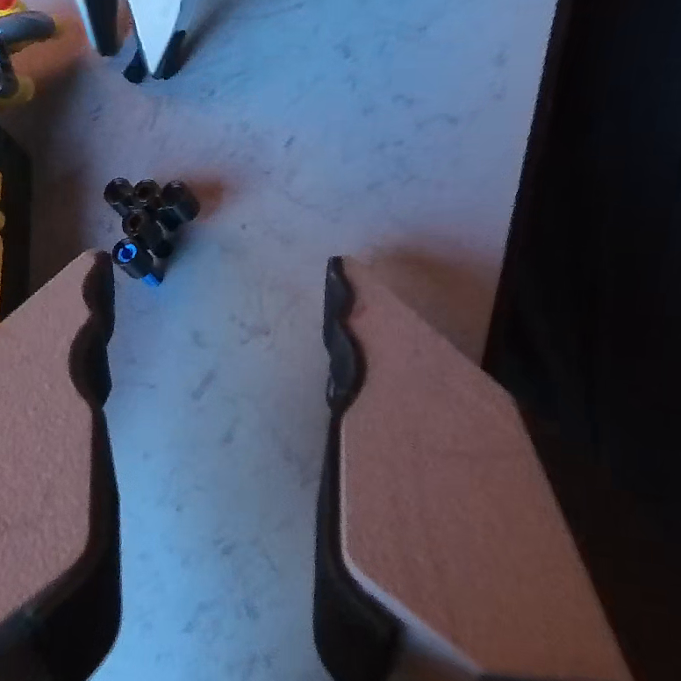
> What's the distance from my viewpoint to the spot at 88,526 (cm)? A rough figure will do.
Somewhere near 7 cm.
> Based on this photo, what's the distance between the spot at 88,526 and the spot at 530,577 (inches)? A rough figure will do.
That's roughly 2 in.
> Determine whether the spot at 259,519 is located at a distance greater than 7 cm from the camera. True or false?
true
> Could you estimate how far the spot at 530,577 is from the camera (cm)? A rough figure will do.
Around 8 cm.
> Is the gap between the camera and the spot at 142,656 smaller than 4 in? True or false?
false
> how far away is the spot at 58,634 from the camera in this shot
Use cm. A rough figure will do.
That's 7 cm.
